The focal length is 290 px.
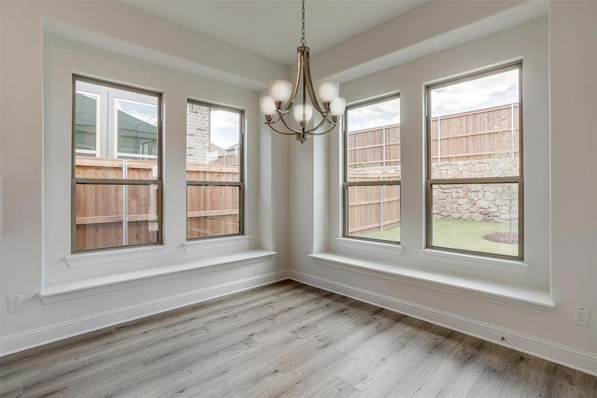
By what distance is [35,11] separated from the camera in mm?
2463

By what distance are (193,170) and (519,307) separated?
3668 mm

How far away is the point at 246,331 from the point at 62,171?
7.64ft

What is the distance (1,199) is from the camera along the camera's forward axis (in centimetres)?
233

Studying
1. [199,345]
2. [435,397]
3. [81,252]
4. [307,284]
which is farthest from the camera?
[307,284]

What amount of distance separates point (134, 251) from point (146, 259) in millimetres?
165

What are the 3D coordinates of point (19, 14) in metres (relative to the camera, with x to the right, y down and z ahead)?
(-2.28, -1.51, 2.41)

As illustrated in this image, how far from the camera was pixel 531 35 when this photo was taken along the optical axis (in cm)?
258

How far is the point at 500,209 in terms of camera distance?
283 cm

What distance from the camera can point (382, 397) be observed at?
74.0 inches

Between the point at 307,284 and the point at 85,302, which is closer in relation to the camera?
the point at 85,302

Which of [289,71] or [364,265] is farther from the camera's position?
[289,71]

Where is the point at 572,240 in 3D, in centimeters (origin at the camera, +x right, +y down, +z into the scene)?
(202, 31, 217)

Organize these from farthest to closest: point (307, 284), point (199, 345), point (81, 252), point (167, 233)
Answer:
1. point (307, 284)
2. point (167, 233)
3. point (81, 252)
4. point (199, 345)

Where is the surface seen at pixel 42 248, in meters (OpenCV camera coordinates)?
(-2.20, 0.42, 2.54)

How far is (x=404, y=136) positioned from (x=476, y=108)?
29.5 inches

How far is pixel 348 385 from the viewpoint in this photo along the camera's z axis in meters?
1.99

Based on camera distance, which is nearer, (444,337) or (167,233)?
(444,337)

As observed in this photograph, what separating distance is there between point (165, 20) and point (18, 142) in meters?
1.83

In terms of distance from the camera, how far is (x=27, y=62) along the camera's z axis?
2.45 meters

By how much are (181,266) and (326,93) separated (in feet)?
8.34

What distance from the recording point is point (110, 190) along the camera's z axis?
317 cm

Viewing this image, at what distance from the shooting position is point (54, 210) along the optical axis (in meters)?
2.78
